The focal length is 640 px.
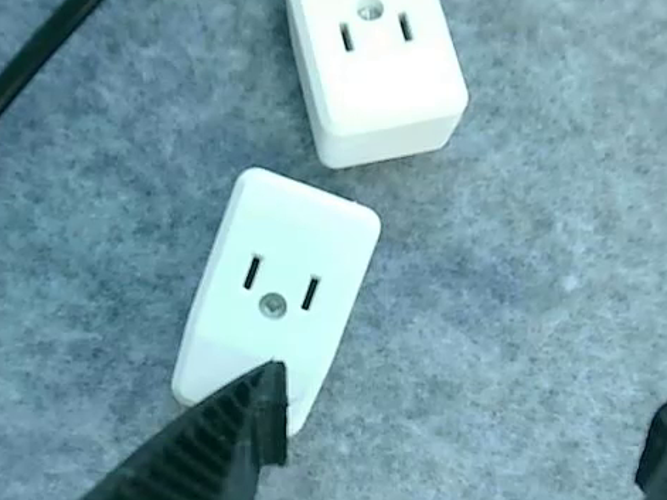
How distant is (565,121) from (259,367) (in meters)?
0.099

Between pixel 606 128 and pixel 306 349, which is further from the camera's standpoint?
pixel 606 128

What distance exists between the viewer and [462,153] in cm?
15.8

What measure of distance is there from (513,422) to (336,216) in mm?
68

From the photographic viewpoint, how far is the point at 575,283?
0.516 feet

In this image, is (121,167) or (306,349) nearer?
(306,349)

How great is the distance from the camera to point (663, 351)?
15.8 centimetres

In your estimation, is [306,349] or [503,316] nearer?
[306,349]

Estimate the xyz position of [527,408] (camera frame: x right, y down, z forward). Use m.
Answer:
(0.047, 0.038, 0.153)

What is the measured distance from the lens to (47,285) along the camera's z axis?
0.481ft

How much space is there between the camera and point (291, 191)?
130 millimetres

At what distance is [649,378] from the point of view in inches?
6.17

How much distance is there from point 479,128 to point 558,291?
0.045 m

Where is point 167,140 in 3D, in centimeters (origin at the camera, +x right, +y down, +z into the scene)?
(-3.9, -2.6, 15.2)

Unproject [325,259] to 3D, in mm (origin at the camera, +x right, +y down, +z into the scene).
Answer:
(-2, 2, 130)

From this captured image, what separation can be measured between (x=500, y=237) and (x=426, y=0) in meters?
0.058

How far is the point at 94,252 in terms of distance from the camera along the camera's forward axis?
148 mm

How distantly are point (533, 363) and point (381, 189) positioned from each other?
5.6 centimetres

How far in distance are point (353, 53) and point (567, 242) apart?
0.233ft

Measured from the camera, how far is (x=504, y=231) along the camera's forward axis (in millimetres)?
157

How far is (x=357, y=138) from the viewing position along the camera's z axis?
0.133 m
